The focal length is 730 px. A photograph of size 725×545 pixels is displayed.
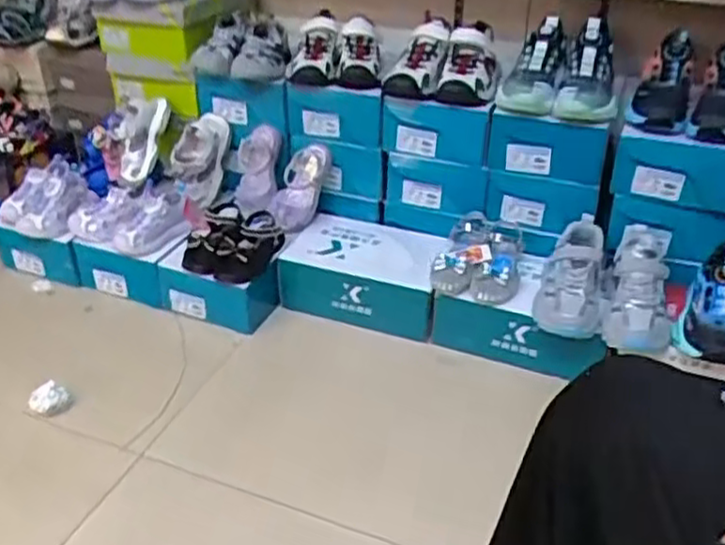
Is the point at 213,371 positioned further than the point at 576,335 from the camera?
Yes

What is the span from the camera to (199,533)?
3.464 ft

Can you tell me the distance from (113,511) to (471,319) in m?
0.68

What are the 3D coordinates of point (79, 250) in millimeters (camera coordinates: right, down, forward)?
(-601, -47, 1552)

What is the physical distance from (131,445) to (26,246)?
655mm

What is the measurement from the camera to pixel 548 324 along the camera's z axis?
118.4 centimetres

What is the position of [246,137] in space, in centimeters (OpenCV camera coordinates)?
(-25.6, -29.7, 161.2)

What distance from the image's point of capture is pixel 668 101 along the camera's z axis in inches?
45.80

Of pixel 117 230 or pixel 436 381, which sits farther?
pixel 117 230

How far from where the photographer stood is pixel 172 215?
1.66 meters

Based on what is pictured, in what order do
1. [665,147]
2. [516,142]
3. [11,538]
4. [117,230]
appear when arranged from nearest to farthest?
[11,538] < [665,147] < [516,142] < [117,230]

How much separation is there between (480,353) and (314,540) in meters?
0.51

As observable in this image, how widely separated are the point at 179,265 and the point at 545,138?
0.74 m

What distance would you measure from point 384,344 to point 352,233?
288 mm

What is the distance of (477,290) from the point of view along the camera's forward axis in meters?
1.31

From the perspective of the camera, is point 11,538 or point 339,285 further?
point 339,285

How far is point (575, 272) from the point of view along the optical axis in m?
1.23

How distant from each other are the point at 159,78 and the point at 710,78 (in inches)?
43.69

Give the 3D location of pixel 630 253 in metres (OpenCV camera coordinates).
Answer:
(0.454, -0.033, 1.238)

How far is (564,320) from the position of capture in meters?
1.17

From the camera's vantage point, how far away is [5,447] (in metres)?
1.16

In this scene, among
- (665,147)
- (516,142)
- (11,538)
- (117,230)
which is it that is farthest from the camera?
(117,230)

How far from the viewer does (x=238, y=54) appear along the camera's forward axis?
155.5 centimetres
